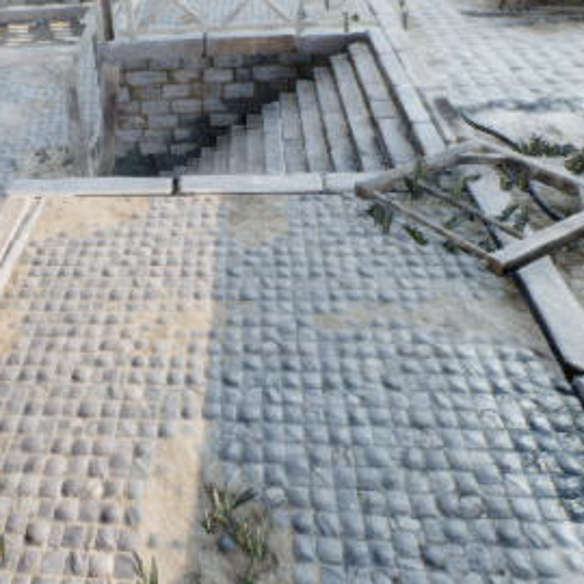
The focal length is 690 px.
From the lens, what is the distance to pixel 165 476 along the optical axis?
391 centimetres

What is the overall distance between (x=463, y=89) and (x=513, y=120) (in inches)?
36.7

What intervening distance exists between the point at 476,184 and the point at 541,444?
112 inches

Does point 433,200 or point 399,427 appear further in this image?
point 433,200

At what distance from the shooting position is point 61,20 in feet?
71.9

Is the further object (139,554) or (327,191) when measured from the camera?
(327,191)

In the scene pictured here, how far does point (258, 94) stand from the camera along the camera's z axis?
426 inches

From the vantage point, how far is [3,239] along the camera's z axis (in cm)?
569

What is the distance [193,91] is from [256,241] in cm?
573

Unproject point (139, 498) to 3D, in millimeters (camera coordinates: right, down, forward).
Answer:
(-855, 1117, 3779)

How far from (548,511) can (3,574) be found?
2772 mm

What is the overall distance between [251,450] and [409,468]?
33.8 inches

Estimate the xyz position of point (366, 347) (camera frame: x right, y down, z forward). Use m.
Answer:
(0.45, 0.35, 4.86)

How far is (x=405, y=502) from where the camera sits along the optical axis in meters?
3.91

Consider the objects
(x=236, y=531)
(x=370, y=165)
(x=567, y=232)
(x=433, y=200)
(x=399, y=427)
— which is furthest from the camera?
(x=370, y=165)

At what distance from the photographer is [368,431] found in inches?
169

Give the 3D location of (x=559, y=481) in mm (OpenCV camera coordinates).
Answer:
(1339, 970, 4109)

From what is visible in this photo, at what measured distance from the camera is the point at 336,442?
4.20 meters

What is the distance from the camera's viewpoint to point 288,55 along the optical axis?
1048 cm

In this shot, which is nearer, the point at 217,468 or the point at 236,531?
the point at 236,531

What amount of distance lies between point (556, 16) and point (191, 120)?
5455mm

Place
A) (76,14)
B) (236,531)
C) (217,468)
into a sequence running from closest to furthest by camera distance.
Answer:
1. (236,531)
2. (217,468)
3. (76,14)

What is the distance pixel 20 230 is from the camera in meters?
5.83
